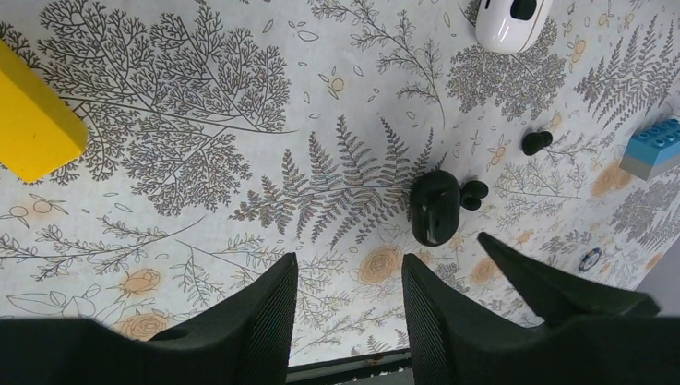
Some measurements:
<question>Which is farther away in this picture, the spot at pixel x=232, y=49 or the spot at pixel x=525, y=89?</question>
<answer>The spot at pixel x=525, y=89</answer>
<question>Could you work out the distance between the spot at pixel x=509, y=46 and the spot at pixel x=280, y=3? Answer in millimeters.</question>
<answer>About 138 millimetres</answer>
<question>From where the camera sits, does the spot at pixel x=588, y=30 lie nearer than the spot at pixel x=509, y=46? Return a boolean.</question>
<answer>False</answer>
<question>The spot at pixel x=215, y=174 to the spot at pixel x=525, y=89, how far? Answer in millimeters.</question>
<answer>About 229 millimetres</answer>
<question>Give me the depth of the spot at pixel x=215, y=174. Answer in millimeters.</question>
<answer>About 220 millimetres</answer>
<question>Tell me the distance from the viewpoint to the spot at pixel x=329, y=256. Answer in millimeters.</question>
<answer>About 293 millimetres</answer>
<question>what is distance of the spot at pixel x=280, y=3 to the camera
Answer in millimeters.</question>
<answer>About 190 millimetres</answer>
